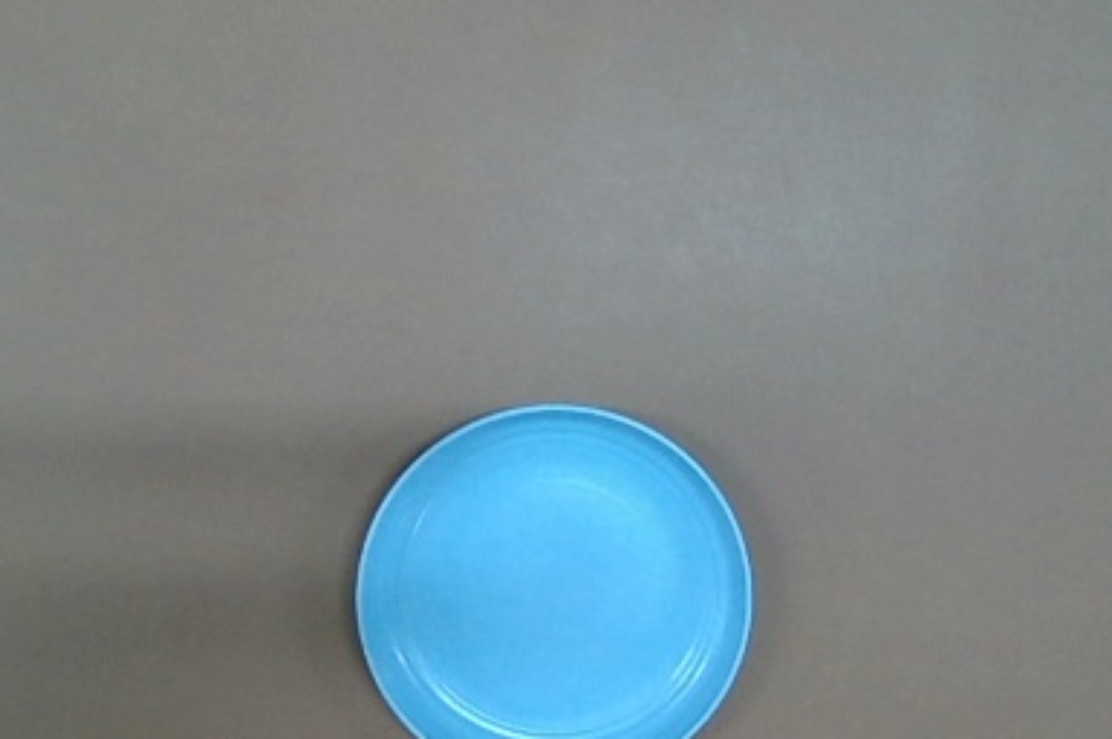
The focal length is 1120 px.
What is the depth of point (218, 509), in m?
0.573
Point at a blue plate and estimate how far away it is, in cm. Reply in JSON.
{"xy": [553, 578], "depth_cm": 57.5}
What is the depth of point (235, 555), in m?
0.576
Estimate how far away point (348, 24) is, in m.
0.546
